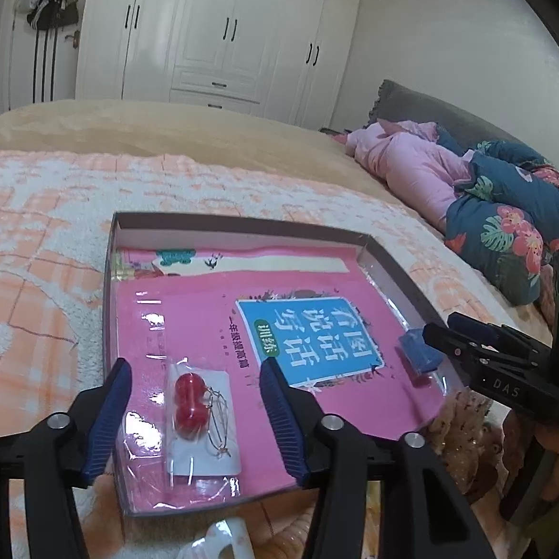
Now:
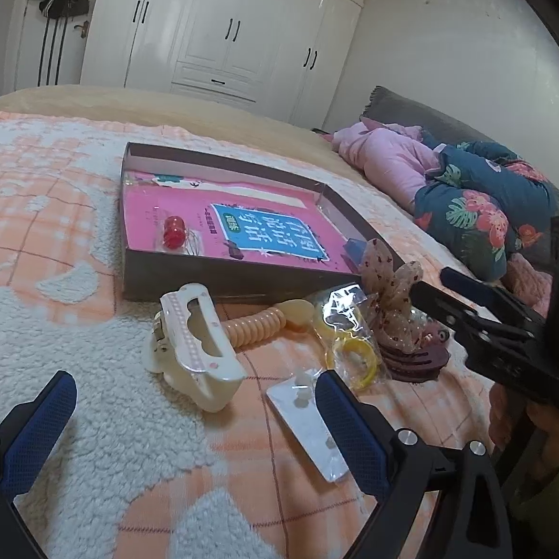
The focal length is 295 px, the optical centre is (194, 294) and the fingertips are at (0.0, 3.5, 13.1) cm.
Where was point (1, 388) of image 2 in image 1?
out of view
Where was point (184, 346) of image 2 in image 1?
out of view
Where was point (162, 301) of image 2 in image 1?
out of view
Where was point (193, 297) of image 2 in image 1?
[225, 545]
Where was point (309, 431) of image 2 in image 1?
out of view
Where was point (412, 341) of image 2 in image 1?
[467, 476]
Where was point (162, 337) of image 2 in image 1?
out of view
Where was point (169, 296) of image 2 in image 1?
[194, 551]
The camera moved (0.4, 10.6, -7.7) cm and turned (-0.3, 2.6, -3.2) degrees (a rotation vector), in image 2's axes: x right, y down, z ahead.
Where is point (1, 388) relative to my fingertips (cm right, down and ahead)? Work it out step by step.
Same point in image 1: out of view, so can't triangulate
Depth ≈ 11.5 cm
Right of the camera ≈ -9.3 cm
Down from the camera ≈ 4.6 cm
Offset = (right, down, depth) − fingertips = (-9.3, 4.6, 11.5) − (0.0, 3.5, 13.1) = (-9.3, 1.1, -1.6) cm
Between the fingers? no
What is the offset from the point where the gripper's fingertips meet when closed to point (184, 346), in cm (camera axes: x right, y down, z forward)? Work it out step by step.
Same point in image 1: out of view, so can't triangulate
Depth ≈ 13.6 cm
Right of the camera = (x − centre x) × depth ÷ focal length = (184 − 194) × 13.6 ÷ 295 = -0.5 cm
Down from the camera = (y − centre y) × depth ÷ focal length = (346 − 294) × 13.6 ÷ 295 = 2.4 cm
Offset = (right, down, depth) − fingertips = (-0.5, 2.4, 13.6) − (0.0, 3.5, 13.1) = (-0.5, -1.1, 0.5) cm
Between the fingers? maybe
